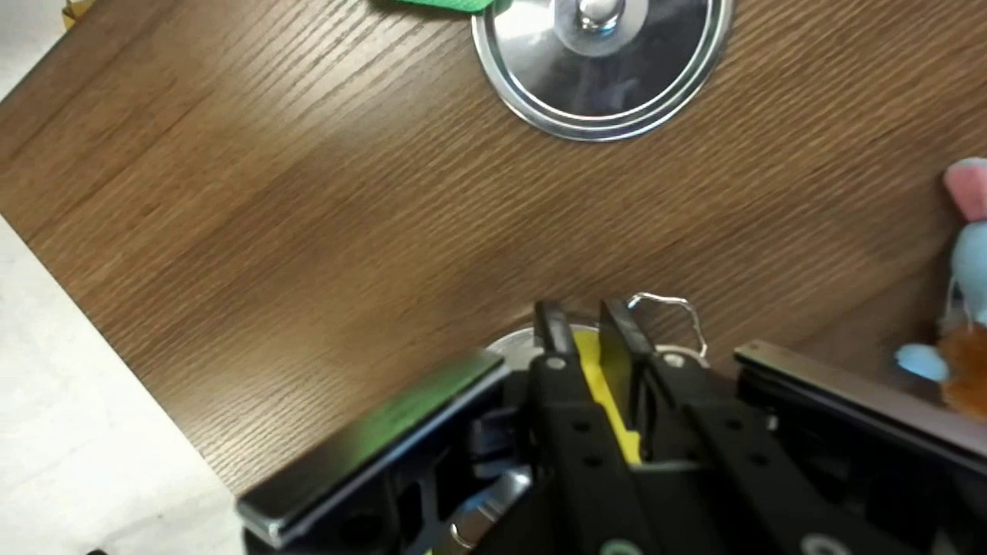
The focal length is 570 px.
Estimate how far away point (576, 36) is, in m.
0.217
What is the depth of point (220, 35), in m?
0.238
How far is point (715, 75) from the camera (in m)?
0.215
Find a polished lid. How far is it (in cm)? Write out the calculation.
Pixel: (605, 73)
Opposite edges: (483, 71), (712, 71)
Apparent size = 712 − 483 = 229 px
Physical size ≈ 8.7 cm
Depth = focal length × physical size / apparent size = 570 × 8.7 / 229 = 21.7 cm
